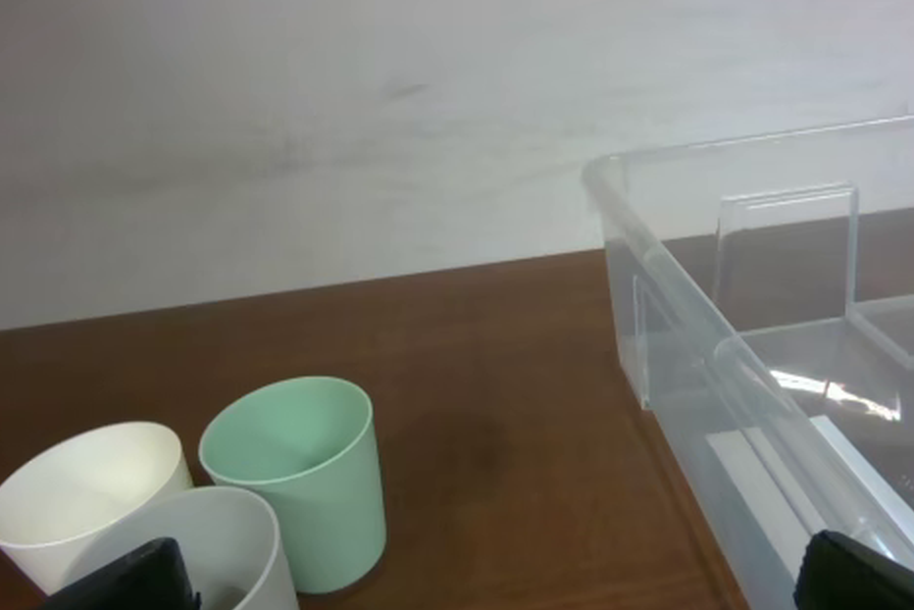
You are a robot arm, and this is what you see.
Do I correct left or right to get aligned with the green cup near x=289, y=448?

Left.

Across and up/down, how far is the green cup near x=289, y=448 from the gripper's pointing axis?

11.0 cm left, then 12.0 cm down.

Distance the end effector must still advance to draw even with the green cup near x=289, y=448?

20.0 cm.

